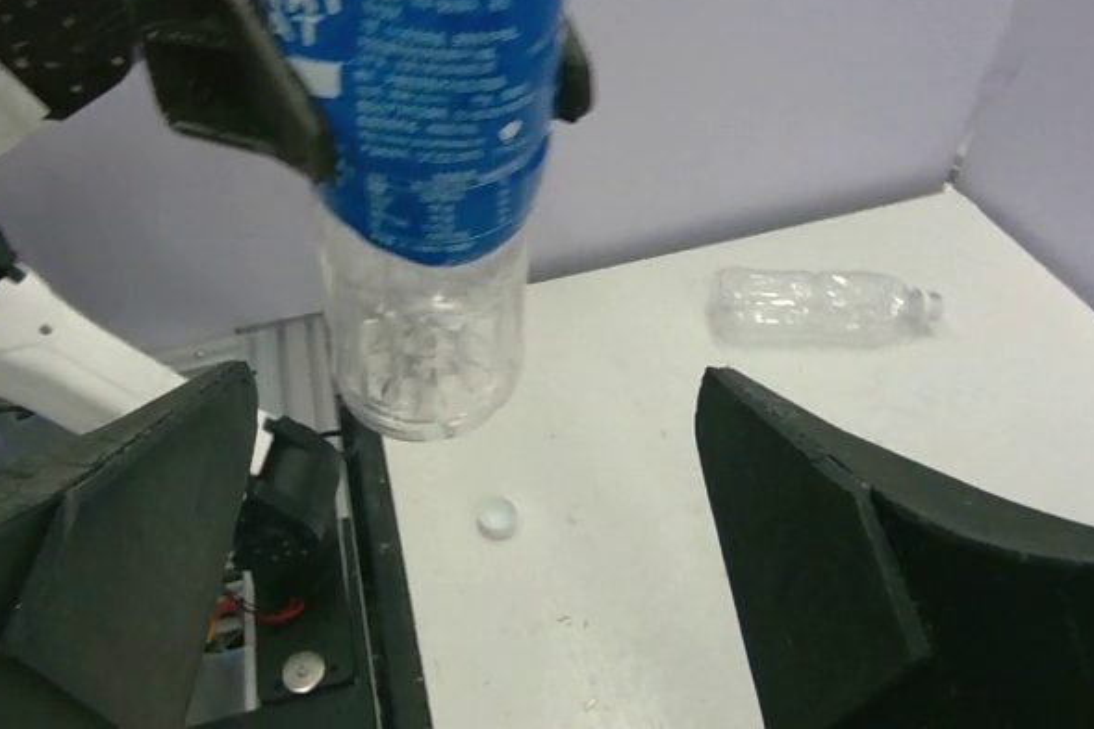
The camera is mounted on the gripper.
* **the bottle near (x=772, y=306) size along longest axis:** 8.9 inches.
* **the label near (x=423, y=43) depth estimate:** 5.5 inches.
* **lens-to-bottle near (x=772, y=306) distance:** 32.3 inches.
